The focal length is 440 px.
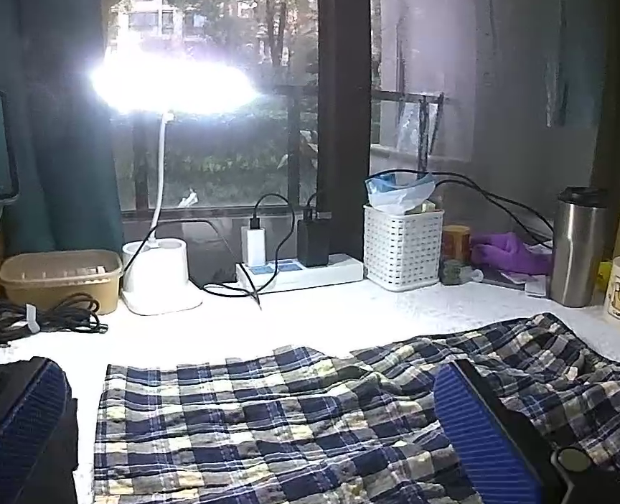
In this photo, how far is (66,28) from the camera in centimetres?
44.6

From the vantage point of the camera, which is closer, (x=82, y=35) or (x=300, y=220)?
(x=82, y=35)

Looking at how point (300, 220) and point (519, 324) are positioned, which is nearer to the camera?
point (519, 324)

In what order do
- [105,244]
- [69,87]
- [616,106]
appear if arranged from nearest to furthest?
[69,87] → [105,244] → [616,106]

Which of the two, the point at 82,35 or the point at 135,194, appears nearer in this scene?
the point at 82,35

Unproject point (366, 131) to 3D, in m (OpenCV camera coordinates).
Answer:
(0.095, -0.195, 0.700)

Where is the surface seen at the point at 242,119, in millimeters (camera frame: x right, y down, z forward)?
(-105, -213, 682)

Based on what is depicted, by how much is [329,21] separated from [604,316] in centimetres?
61.4

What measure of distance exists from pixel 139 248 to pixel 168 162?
0.533 feet

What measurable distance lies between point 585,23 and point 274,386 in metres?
0.98

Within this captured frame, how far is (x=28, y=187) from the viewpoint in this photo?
0.51 meters

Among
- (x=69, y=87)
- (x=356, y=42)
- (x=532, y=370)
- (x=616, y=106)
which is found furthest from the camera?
(x=616, y=106)

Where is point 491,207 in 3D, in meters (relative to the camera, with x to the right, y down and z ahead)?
(0.330, -0.076, 0.749)

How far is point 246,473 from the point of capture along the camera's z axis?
28.2 centimetres

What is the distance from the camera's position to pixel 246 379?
40.2 centimetres

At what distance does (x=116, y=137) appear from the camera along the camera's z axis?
54.5cm

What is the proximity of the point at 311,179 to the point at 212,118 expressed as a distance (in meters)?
0.20

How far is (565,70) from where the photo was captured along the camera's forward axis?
31.97 inches

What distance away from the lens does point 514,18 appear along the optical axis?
752 mm

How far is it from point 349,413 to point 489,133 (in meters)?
0.66

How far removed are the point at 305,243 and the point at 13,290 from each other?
0.41m

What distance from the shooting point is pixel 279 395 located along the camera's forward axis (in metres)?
0.38

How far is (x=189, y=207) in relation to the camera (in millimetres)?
638
